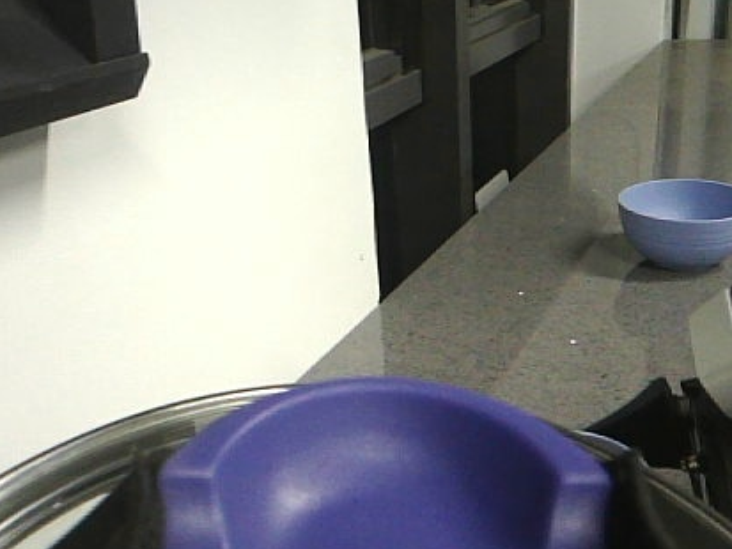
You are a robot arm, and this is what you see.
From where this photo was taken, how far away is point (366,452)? 11.1 cm
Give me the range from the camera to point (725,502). 39.8 cm
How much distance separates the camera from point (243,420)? 10.5 cm
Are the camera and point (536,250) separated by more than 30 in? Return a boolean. true
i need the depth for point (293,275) 76.1 cm
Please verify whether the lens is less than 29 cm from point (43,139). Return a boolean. false
